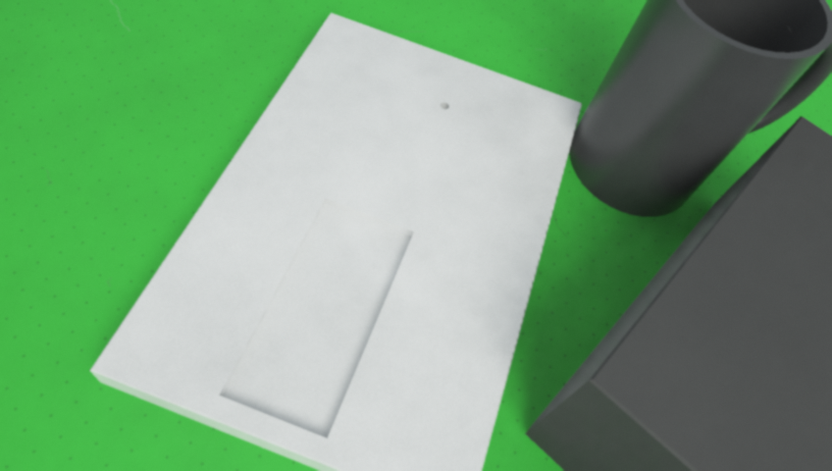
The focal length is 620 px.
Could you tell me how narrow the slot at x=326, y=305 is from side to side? About 4 cm.
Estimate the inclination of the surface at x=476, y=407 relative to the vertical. About 90°.
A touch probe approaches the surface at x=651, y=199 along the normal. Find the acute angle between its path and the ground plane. About 0°.
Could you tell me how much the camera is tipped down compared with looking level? About 58°.
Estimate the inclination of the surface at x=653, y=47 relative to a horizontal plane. About 90°.
